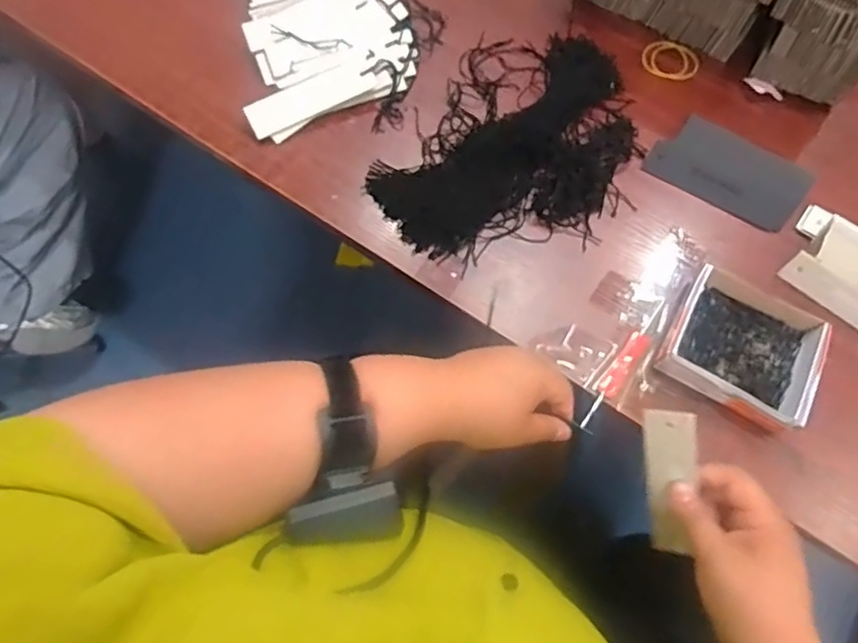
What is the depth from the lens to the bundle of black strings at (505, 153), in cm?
58.0
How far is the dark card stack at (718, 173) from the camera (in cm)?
57.0
